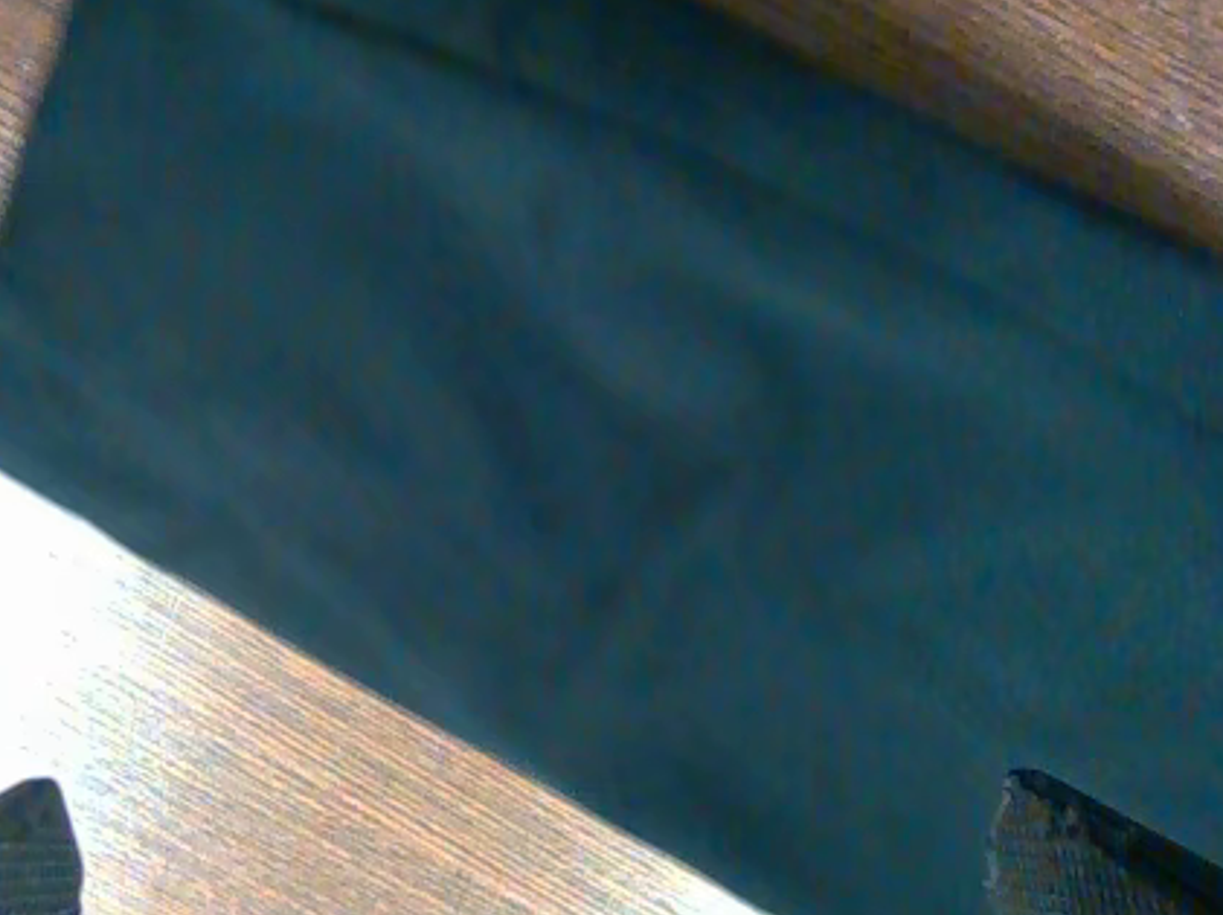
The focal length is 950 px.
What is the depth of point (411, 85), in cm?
15.0
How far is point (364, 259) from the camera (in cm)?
15.9
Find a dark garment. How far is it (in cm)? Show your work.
Location: (800, 477)
Edges: (607, 818), (943, 136)
Size in pixels = √((943 − 607)² + (818 − 136)²) = 760 px
True size ≈ 13.2 cm
Distance = focal length × true size / size in pixels = 950 × 13.2 / 760 = 16.5 cm
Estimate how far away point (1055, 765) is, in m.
0.163
